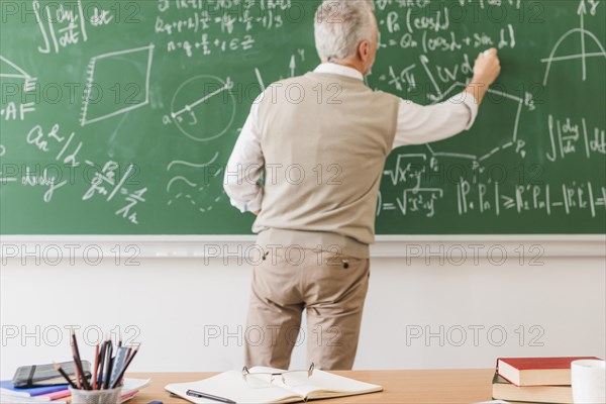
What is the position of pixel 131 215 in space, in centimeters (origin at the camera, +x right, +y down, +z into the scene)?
(-70, 6, 295)

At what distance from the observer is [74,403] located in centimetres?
127

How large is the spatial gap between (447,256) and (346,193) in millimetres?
773

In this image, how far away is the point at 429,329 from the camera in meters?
3.05

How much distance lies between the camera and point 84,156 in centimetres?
296

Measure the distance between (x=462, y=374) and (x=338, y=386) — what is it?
0.32 metres

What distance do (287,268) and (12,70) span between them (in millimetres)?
1457

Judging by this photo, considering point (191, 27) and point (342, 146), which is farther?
point (191, 27)

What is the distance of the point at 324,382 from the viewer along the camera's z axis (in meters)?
1.56

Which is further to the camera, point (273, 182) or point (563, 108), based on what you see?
point (563, 108)

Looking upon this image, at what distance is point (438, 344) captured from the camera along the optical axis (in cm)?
305

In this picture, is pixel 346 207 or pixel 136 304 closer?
pixel 346 207

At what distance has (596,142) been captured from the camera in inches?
119

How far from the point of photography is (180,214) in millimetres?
2959

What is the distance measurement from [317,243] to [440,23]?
1179 mm

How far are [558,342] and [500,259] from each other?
44 centimetres

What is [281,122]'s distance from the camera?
97.1 inches

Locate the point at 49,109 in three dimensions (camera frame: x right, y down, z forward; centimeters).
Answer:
(-103, -38, 295)

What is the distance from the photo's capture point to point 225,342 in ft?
9.90

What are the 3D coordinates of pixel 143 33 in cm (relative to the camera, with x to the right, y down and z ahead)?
(-65, -69, 296)

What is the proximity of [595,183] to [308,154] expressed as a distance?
1342 millimetres
